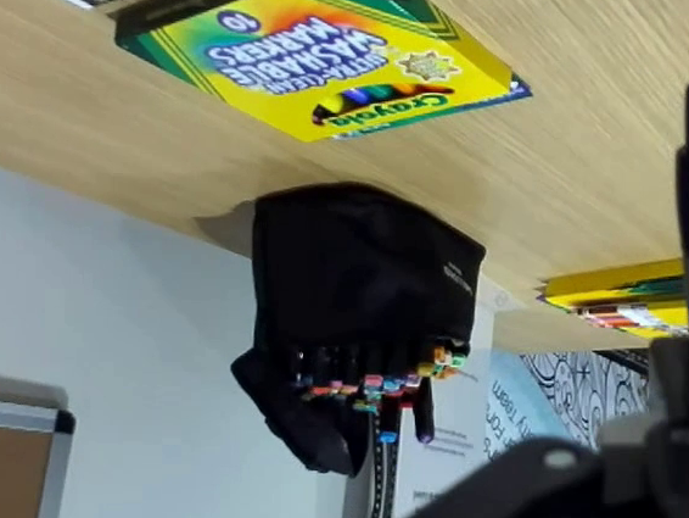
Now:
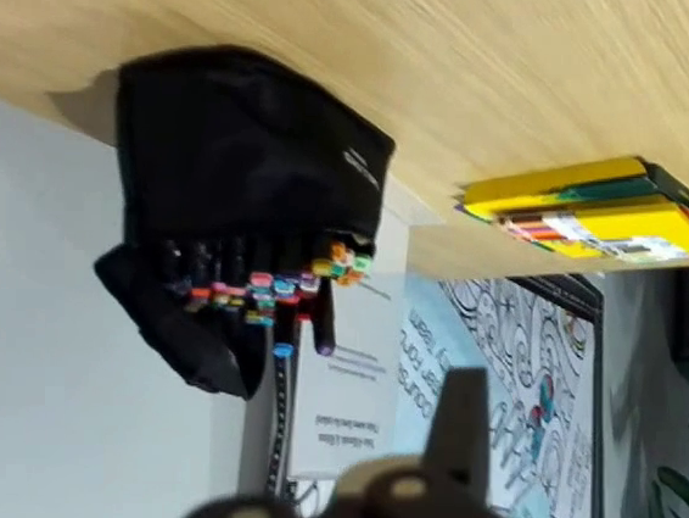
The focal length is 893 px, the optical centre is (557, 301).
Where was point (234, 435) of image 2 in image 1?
[336, 508]
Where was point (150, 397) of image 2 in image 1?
[268, 474]
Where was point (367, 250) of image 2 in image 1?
[462, 350]
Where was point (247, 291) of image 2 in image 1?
[360, 389]
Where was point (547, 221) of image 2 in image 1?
[621, 311]
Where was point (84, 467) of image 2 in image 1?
out of view
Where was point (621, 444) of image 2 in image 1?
out of view
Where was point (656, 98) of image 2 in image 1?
out of view
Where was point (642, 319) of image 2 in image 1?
out of view
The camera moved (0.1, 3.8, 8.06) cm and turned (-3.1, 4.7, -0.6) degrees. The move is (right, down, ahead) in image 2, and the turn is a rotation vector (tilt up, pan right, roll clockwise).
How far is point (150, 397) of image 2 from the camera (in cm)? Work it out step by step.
Same point in image 1: (268, 474)
Lens distortion: small
Without the rotation = (268, 474) rotated by (3.1, -4.7, 0.6) degrees = (186, 425)
Shift in x = 186 − 150 = 36 px
Pixels from centre = 186 − 557 = -371 px
Depth = (focal length × move right − pixels from centre × move ahead) / shift = (893 × 0.1 − (-371) × 8.06) / 36 = (89.3 − (-2990.26)) / 36 = 3079.56 / 36 = 85.5 cm
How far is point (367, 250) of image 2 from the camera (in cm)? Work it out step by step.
Same point in image 1: (462, 350)
Lens distortion: small
Without the rotation = (462, 350) rotated by (3.1, -4.7, 0.6) degrees = (387, 301)
Shift in y = 301 − 250 = 51 px
Pixels from centre = 301 − 301 = 0 px
Depth = (focal length × move down − pixels from centre × move ahead) / shift = (893 × 3.8 − 0 × 8.06) / 51 = (3393.4 − 0) / 51 = 3393.4 / 51 = 66.5 cm
